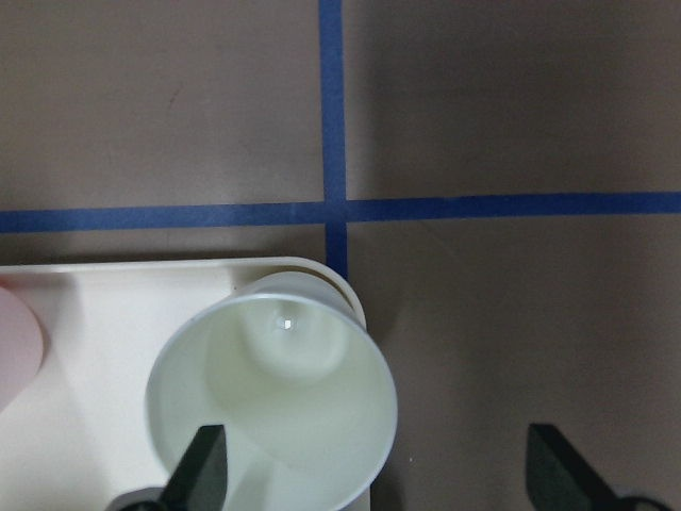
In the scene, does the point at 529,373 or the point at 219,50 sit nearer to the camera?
the point at 219,50

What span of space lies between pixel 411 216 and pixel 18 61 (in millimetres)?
182

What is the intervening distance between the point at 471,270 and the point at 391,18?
0.116 m

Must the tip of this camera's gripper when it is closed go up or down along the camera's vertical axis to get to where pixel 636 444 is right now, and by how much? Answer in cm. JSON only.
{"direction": "down", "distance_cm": 3.7}

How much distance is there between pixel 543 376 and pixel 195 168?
0.626ft

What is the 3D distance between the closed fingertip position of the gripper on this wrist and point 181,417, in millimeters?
70

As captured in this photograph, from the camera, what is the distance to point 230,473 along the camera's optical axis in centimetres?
17.8

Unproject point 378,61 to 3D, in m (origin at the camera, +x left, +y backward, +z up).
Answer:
(-0.015, -0.212, 0.084)

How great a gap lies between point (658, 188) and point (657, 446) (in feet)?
0.426

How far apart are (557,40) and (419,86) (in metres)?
0.062

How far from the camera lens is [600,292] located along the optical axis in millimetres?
233

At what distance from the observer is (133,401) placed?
23.6cm

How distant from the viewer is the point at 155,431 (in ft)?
0.514

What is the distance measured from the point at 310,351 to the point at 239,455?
0.060 meters

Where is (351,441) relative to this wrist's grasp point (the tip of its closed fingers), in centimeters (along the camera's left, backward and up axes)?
(0.9, -2.0, -1.0)

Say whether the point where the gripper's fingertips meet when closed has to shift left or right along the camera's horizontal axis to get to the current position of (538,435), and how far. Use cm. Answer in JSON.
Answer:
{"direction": "right", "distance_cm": 4.2}

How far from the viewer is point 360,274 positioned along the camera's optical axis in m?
0.229

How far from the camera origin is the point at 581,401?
24.3 centimetres

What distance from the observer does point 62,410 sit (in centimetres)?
23.6

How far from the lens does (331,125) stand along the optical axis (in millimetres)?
217

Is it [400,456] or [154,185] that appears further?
[400,456]

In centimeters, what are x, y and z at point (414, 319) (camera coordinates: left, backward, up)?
(-3.4, -23.4, -2.9)

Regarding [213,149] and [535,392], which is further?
[535,392]

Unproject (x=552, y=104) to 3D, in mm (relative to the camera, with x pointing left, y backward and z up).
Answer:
(-92, -217, 67)

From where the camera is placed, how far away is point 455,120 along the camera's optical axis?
0.713 ft
